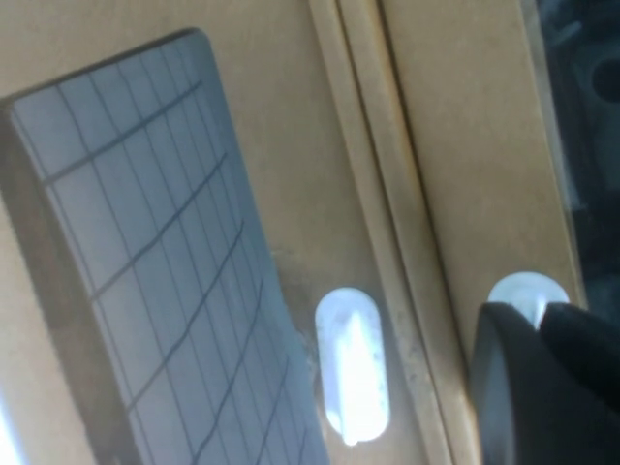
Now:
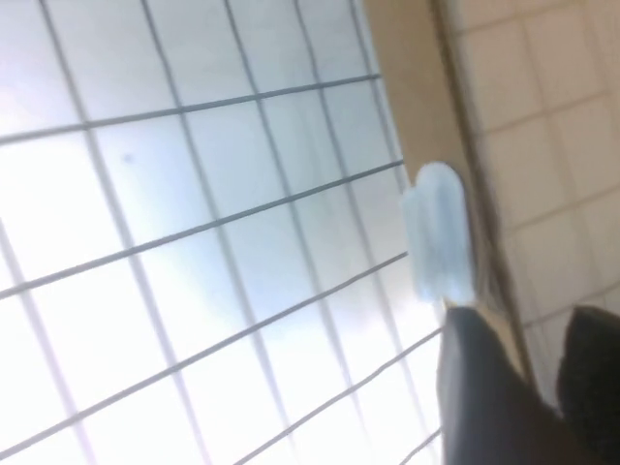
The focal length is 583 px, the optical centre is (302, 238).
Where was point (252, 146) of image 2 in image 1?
out of view
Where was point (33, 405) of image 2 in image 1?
out of view
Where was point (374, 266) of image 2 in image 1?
out of view
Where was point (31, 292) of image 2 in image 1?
out of view
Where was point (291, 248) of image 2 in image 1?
out of view
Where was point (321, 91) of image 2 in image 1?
out of view
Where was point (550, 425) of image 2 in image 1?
on the gripper
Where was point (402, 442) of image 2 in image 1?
out of view
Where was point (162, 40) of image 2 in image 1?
out of view
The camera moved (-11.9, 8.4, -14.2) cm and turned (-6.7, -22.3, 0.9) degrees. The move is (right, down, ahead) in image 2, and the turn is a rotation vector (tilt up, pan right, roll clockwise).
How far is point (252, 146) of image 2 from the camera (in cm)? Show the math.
In image 1: out of view, so can't triangulate
Depth ≈ 26.9 cm
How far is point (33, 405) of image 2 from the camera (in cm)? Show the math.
In image 1: out of view, so can't triangulate
Depth ≈ 20.2 cm
